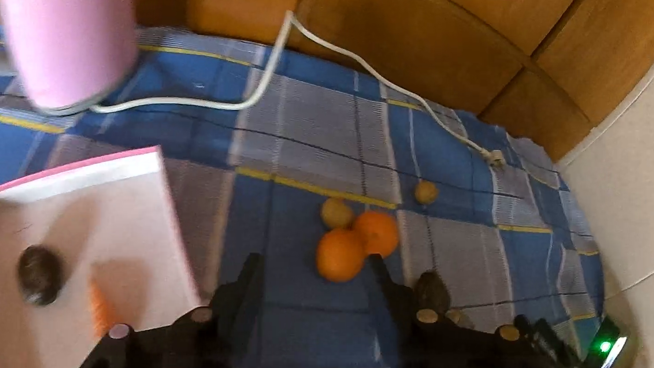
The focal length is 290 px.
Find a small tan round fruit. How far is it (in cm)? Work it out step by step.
Location: (338, 214)
Opposite edges: (326, 225), (346, 203)
Size in pixels = sqrt((346 - 326)^2 + (225 - 203)^2) = 30 px
True size ≈ 2.6 cm
Depth = focal length * true size / size in pixels = 290 * 2.6 / 30 = 25.1 cm
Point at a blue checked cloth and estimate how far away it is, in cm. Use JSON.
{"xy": [510, 246], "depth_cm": 32.8}
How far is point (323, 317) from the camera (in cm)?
20.2
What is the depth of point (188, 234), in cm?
19.7
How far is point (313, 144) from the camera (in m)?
0.290
